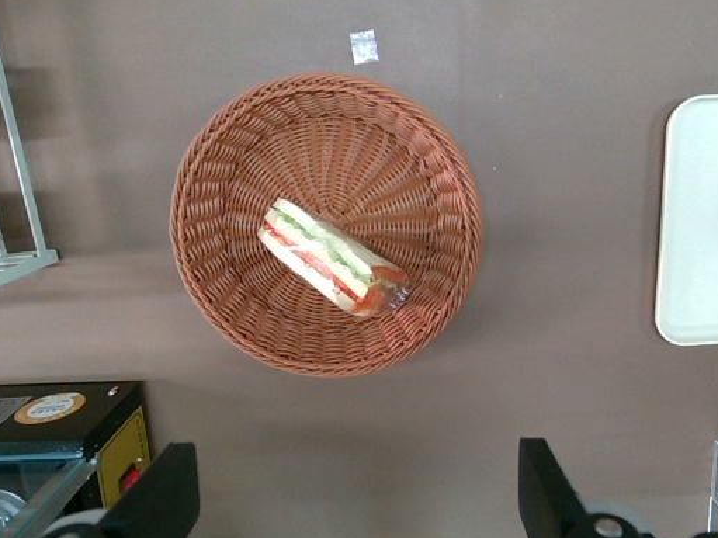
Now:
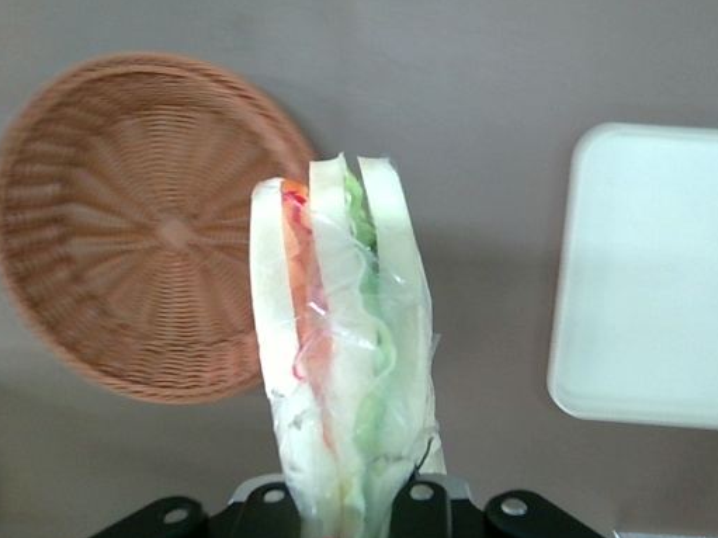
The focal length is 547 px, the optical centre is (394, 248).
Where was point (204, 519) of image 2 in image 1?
on the gripper
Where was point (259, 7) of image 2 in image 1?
[383, 23]
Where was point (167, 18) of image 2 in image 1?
[302, 41]
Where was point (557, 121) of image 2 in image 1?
[647, 96]
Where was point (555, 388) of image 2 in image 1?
[662, 325]
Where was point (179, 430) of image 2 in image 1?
[335, 402]
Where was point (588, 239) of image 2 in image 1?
[680, 194]
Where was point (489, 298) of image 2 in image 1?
[599, 254]
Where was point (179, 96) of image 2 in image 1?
[325, 108]
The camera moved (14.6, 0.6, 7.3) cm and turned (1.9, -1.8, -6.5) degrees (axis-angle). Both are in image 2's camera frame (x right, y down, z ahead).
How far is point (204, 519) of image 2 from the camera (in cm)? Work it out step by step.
In image 1: it moves with the camera, so can't triangulate
Estimated depth: about 10.9 cm
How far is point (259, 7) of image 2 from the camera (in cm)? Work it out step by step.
In image 1: (383, 23)
Lens distortion: small
With the camera's turn undone = (383, 23) rotated by (-1.9, 1.8, 6.5) degrees = (424, 45)
Disparity in x = 424 - 259 = 165 px
Pixels from centre = 424 - 394 = 30 px
Depth = (focal length * move right - pixels from centre * move ahead) / disparity = (547 * 14.6 - 30 * 7.3) / 165 = (7986.2 - 219) / 165 = 7767.2 / 165 = 47.1 cm
